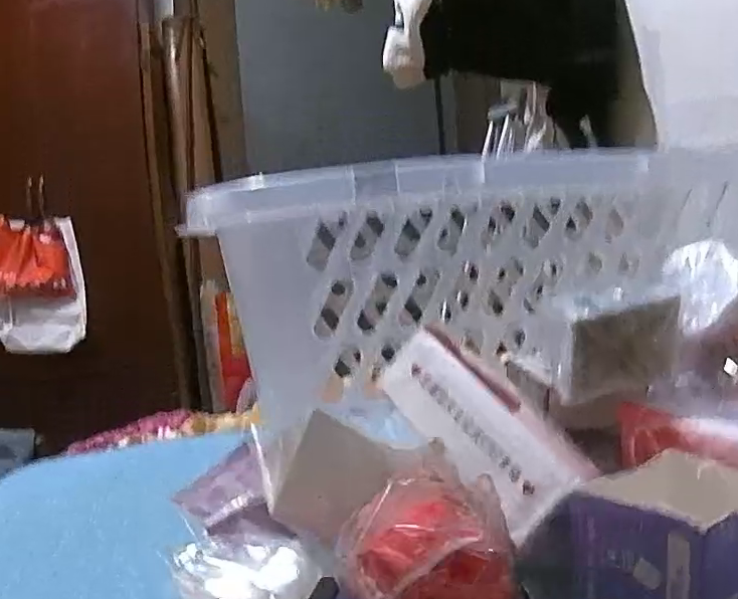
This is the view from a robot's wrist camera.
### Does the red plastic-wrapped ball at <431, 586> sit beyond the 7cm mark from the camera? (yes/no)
yes

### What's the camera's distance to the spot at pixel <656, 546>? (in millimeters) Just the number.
133

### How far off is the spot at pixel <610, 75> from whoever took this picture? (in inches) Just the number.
57.4

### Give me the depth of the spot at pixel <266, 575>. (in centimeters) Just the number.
16.9

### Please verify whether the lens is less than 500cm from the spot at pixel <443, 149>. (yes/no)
yes

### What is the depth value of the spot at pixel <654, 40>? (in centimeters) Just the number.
135.1

